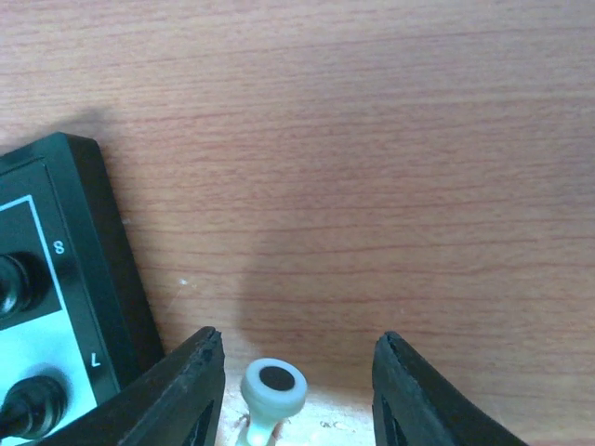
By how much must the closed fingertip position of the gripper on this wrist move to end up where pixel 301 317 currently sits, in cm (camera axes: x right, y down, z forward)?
(0.0, -0.5, 0.8)

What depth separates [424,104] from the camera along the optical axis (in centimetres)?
9.7

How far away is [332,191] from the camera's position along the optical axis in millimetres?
101

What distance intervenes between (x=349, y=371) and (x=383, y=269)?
3.0 cm

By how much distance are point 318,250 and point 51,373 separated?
8.0 cm

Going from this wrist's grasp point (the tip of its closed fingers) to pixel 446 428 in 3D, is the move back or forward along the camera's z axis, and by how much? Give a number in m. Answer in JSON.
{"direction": "back", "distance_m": 0.041}

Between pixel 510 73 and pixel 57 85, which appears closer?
pixel 510 73

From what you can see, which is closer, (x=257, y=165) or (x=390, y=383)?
(x=390, y=383)

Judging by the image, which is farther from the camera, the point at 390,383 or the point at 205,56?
the point at 205,56

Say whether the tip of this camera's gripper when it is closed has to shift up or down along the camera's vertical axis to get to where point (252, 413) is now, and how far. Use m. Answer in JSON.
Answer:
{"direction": "down", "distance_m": 0.017}

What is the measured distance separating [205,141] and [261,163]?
0.018m

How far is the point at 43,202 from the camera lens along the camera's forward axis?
98 mm

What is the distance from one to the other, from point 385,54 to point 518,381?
9.4cm

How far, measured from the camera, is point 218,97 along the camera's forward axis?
0.347ft

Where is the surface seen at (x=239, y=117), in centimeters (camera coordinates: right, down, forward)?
(-1.7, -3.0, 10.5)

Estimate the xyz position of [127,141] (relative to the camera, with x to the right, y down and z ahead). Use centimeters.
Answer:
(-5.2, -2.4, 11.1)

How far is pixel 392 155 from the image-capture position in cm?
9.8

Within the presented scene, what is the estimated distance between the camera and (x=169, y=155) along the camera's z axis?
0.108m

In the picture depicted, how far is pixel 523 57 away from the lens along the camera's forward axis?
9.3cm

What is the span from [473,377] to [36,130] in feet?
0.492

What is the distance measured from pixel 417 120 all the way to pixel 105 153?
93 mm

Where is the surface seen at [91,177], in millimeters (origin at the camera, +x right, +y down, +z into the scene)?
(-58, -12, 102)

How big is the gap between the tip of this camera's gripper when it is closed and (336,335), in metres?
0.011

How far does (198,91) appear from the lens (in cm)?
10.7

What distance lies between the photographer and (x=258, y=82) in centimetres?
10.4
